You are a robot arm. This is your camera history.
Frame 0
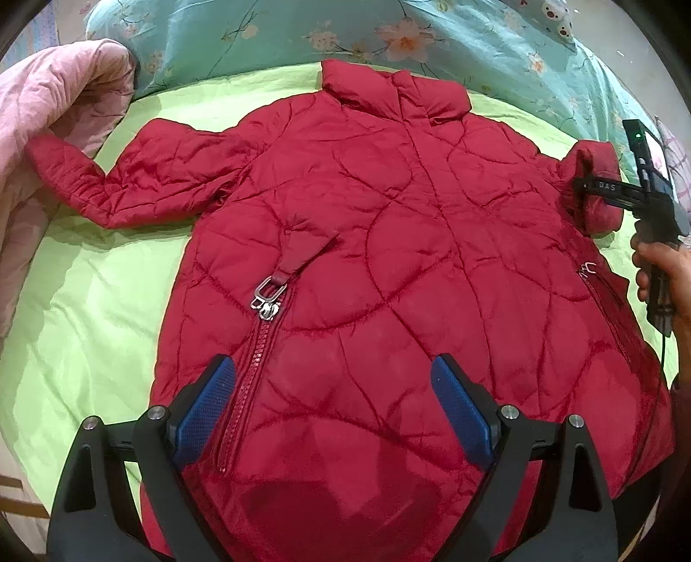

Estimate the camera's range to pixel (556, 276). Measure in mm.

185 mm

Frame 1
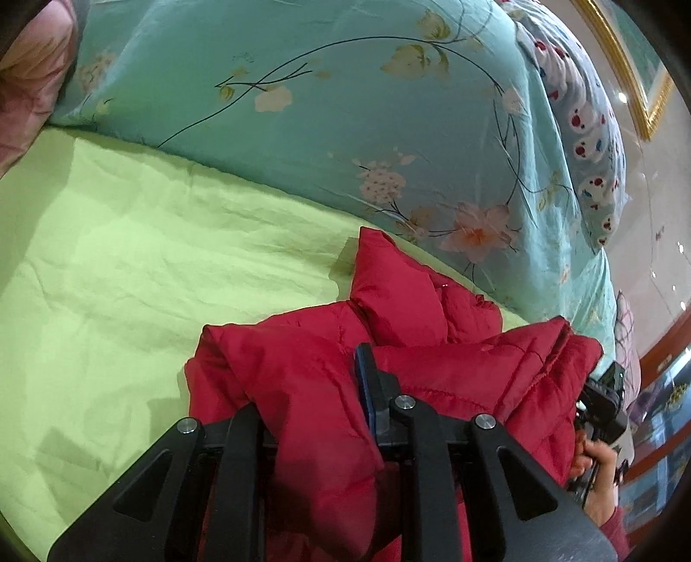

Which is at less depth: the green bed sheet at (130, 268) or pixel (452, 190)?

the green bed sheet at (130, 268)

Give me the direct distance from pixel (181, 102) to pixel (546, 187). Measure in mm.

420 mm

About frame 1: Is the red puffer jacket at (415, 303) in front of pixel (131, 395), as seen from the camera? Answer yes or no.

no

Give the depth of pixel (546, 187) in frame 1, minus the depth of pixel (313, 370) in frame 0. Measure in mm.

94 mm

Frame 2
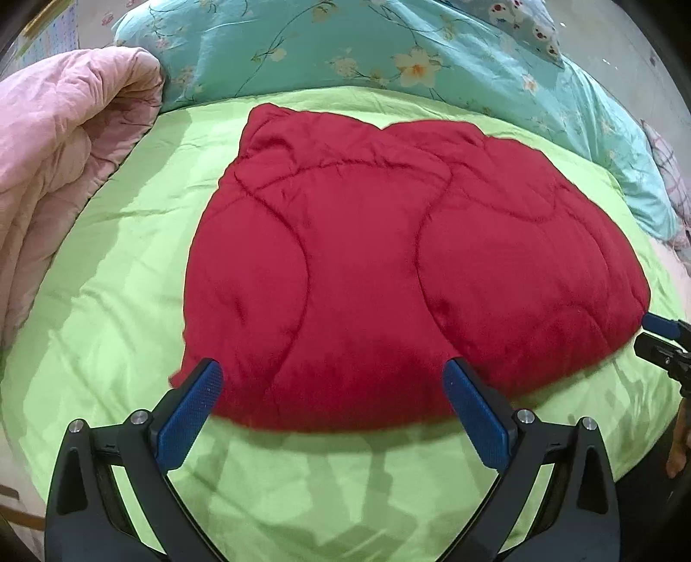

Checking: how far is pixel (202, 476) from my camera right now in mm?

122 mm

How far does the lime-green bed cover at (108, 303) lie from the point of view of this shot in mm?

194 mm

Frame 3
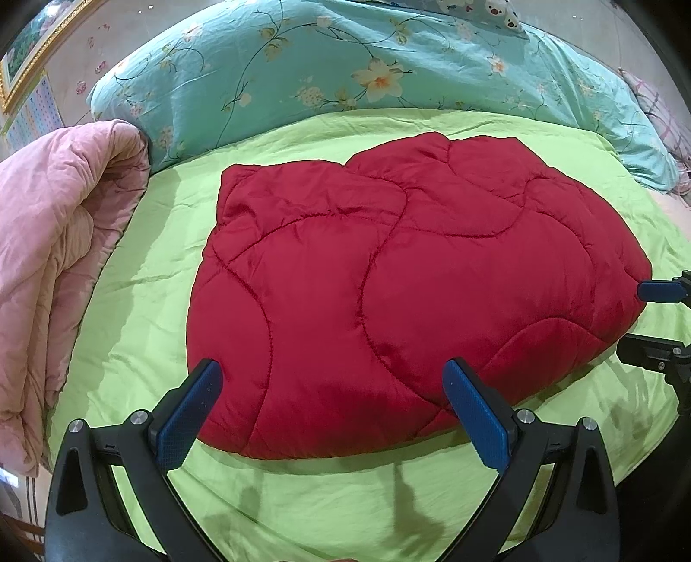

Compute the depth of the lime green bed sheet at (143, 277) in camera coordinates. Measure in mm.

331 mm

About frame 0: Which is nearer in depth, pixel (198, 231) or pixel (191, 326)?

pixel (191, 326)

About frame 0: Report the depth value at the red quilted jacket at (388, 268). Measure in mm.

187 mm

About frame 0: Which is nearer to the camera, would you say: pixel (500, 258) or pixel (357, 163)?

pixel (500, 258)

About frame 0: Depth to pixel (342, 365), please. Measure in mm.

154 mm

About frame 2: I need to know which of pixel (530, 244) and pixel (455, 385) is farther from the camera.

pixel (530, 244)

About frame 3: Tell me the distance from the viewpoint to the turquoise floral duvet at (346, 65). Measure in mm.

386 mm

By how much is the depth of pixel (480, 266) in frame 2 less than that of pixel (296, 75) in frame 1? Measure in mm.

34 mm

